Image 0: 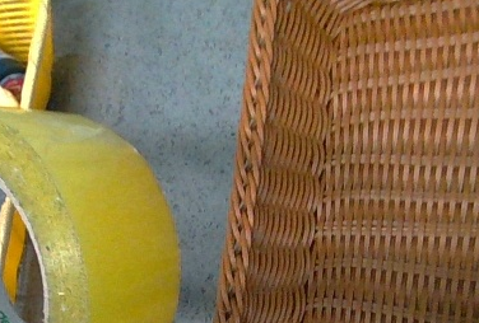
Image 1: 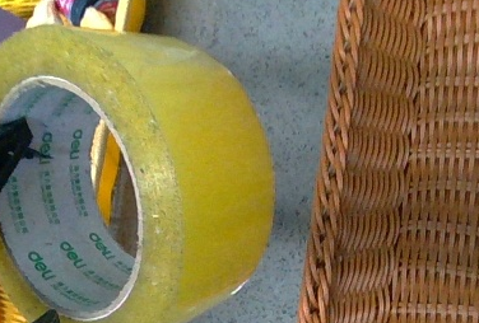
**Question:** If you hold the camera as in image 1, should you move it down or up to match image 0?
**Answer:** up

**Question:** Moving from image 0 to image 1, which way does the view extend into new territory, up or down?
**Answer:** down

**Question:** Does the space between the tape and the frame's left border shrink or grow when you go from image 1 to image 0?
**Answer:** shrink

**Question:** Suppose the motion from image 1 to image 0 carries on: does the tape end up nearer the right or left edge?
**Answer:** left

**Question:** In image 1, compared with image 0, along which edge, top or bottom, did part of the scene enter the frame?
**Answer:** bottom

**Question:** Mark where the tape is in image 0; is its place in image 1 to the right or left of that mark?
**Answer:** right

